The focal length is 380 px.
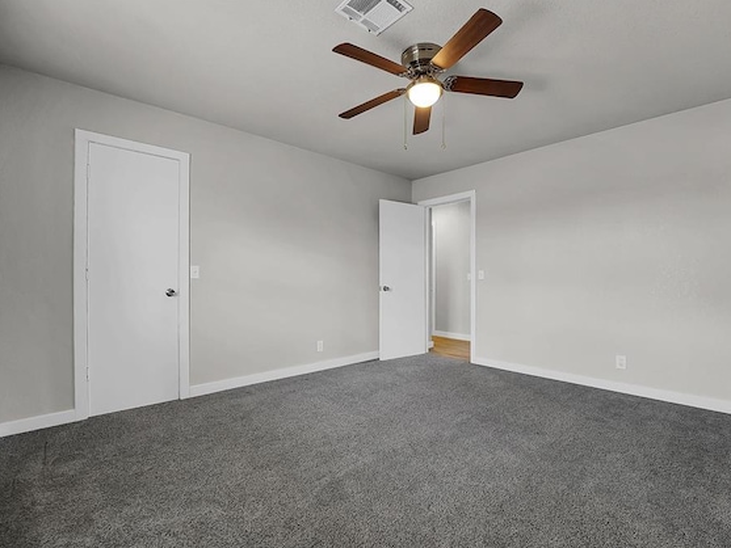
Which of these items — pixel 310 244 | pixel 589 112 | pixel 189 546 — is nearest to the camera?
pixel 189 546

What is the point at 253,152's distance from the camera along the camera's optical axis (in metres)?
3.81

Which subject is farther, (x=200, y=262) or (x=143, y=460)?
(x=200, y=262)

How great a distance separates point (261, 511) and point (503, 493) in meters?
1.14

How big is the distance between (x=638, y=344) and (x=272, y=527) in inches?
131

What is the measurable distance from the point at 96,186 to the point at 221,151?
3.46 feet

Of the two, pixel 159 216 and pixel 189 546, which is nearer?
pixel 189 546

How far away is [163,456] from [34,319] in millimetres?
1391

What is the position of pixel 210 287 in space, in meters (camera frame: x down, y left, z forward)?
(0.13, 1.41, 3.53)

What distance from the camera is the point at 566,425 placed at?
263 cm

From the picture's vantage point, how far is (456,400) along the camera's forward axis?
3210 mm

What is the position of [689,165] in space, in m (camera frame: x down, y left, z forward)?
(-0.90, -2.70, 3.01)

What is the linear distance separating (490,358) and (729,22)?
11.3ft

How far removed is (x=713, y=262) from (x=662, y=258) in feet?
1.11

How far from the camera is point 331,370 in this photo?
428 cm

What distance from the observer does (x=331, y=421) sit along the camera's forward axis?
9.12 feet

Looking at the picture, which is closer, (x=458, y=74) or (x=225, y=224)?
(x=458, y=74)

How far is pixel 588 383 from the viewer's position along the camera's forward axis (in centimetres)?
358

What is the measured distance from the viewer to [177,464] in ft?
7.19

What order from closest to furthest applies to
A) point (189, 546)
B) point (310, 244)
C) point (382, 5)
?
1. point (189, 546)
2. point (382, 5)
3. point (310, 244)

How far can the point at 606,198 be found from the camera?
3497 millimetres

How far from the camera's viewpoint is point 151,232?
3.19 metres

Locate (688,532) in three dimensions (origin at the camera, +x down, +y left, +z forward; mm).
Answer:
(1074, -1339, 1499)
